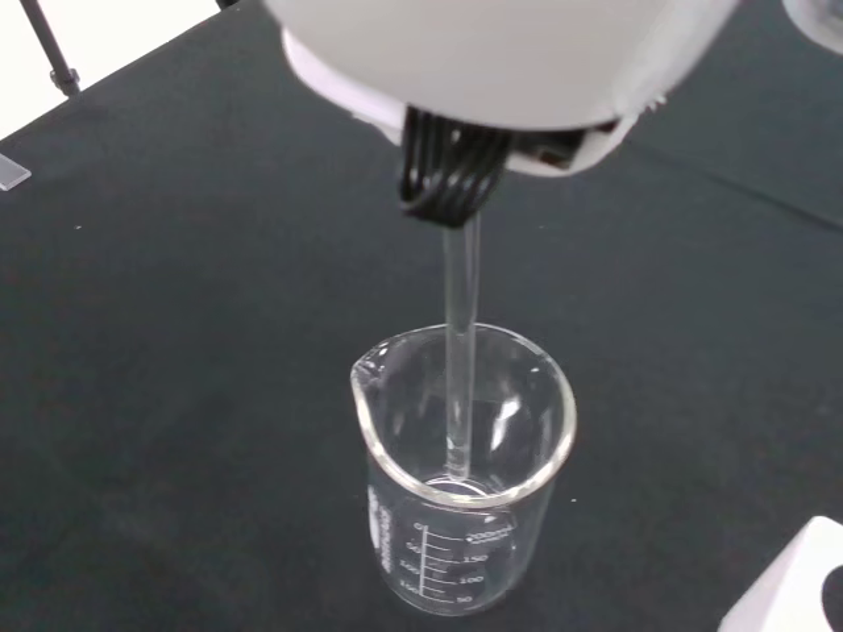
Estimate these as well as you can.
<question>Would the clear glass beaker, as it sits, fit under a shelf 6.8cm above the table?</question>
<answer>no</answer>
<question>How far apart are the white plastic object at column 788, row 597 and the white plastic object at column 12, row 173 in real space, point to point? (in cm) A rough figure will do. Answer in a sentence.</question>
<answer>The Euclidean distance from the white plastic object at column 788, row 597 to the white plastic object at column 12, row 173 measures 45cm.</answer>
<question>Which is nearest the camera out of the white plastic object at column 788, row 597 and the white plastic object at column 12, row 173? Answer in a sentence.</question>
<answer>Comparing how far the white plastic object at column 788, row 597 and the white plastic object at column 12, row 173 are from the camera, the nearer is the white plastic object at column 788, row 597.</answer>
